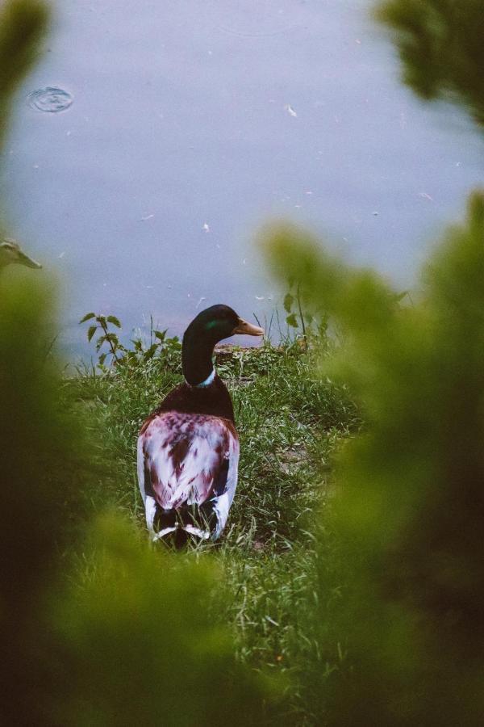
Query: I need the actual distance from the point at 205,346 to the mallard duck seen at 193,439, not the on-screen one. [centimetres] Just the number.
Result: 22.9
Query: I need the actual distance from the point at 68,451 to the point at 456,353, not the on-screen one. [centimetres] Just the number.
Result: 29.8
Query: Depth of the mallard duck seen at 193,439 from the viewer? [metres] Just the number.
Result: 2.101
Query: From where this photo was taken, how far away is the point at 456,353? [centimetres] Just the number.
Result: 95.8
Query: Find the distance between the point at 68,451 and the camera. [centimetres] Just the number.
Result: 97.9
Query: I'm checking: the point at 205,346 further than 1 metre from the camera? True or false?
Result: True.
